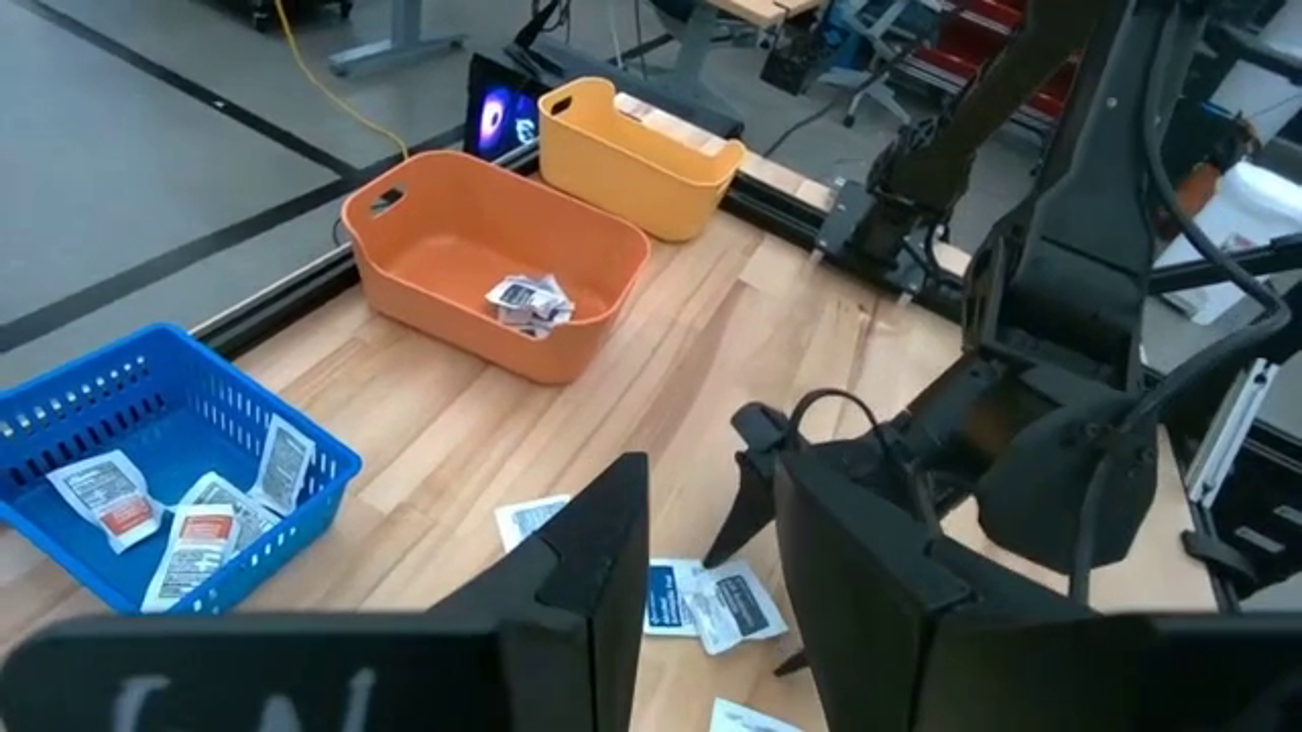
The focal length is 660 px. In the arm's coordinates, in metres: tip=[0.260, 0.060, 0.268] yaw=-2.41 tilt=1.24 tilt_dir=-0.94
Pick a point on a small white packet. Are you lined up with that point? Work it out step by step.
Small white packet: pixel (102, 486)
Going straight down, the gripper lands: below the image
Error right in the image ≈ -0.239 m
Error up in the image ≈ 0.153 m
Image right, in the arm's axes = (cos(yaw), sin(yaw)) = (cos(-2.41), sin(-2.41)) = (-0.744, -0.668)
Image up, in the arm's axes = (-sin(yaw), cos(yaw)) = (0.668, -0.744)
Move = error right × image right + error up × image up = -0.239 × (-0.744, -0.668) + 0.153 × (0.668, -0.744) = (0.280, 0.046) m
New position = tip + move = (0.260, 0.060) + (0.280, 0.046) = (0.540, 0.106) m
Length of the move = √(0.280² + 0.046²) = 0.284 m
Lined up (within 0.02 m)? 0.284 ≥ 0.02, so no
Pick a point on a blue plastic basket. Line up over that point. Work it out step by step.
Blue plastic basket: pixel (151, 399)
Going straight down, the gripper lands: below the image
Error right in the image ≈ -0.241 m
Error up in the image ≈ 0.206 m
Image right, in the arm's axes = (cos(yaw), sin(yaw)) = (cos(-2.41), sin(-2.41)) = (-0.744, -0.668)
Image up, in the arm's axes = (-sin(yaw), cos(yaw)) = (0.668, -0.744)
Move = error right × image right + error up × image up = -0.241 × (-0.744, -0.668) + 0.206 × (0.668, -0.744) = (0.317, 0.008) m
New position = tip + move = (0.260, 0.060) + (0.317, 0.008) = (0.577, 0.068) m
Length of the move = √(0.317² + 0.008²) = 0.317 m
Lined up to begin with (within 0.02 m)? 0.317 ≥ 0.02, so no
